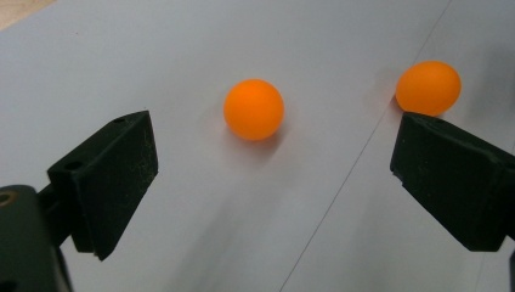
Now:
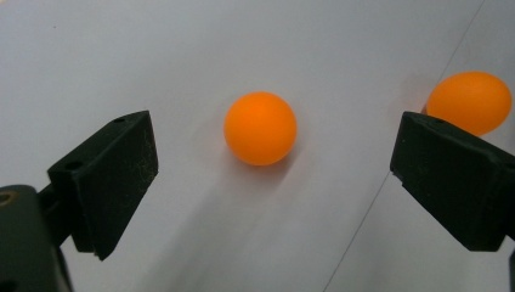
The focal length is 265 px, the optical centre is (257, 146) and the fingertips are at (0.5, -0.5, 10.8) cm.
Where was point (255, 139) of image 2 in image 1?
[250, 115]
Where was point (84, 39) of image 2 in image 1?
[101, 43]
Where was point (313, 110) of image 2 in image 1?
[300, 97]
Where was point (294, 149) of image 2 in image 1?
[283, 127]
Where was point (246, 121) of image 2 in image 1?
[242, 102]
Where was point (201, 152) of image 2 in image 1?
[204, 133]
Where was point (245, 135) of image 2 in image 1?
[242, 113]
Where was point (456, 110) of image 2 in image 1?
[417, 92]
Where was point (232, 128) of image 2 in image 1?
[231, 110]
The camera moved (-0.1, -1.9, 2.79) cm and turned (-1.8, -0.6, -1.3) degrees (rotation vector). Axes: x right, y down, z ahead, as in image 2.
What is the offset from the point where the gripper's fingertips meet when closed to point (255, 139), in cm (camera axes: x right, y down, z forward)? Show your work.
In image 1: (250, 115)
Lens distortion: small
With the camera's turn undone = (250, 115) rotated by (1.8, 0.6, 1.3) degrees = (254, 106)
Disparity in y = 106 − 139 = -33 px
Pixels from centre = 106 − 146 = -40 px
Depth = (focal length × move down − pixels from centre × move ahead) ÷ disparity = (265 × (-1.9) − (-40) × 2.79) ÷ (-33) = (-503.5 − (-111.6)) ÷ (-33) = -391.9 ÷ (-33) = 11.9 cm
Right of the camera = (x − centre x) × depth ÷ focal length = (255 − 257) × 11.9 ÷ 265 = -0.1 cm
Down from the camera = (y − centre y) × depth ÷ focal length = (139 − 146) × 11.9 ÷ 265 = -0.3 cm
From the fingertips = (right, down, depth) − fingertips = (-0.1, -0.3, 11.9) − (0.5, -0.5, 10.8) = (-0.6, 0.2, 1.1) cm
Between the fingers? maybe
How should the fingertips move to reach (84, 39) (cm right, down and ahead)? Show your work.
In image 1: (101, 43)
Lens distortion: small
With the camera's turn undone = (101, 43) rotated by (1.8, 0.6, 1.3) degrees = (105, 30)
Disparity in x = 105 − 84 = 21 px
Pixels from centre = 105 − 257 = -152 px
Depth = (focal length × move right − pixels from centre × move ahead) ÷ disparity = (265 × (-0.1) − (-152) × 2.79) ÷ 21 = (-26.5 − (-424.08)) ÷ 21 = 397.58 ÷ 21 = 18.9 cm
Right of the camera ≈ -12.5 cm
Down from the camera ≈ -7.8 cm
From the fingertips = (right, down, depth) − fingertips = (-12.5, -7.8, 18.9) − (0.5, -0.5, 10.8) = (-13.0, -7.3, 8.1) cm
Between the fingers? no
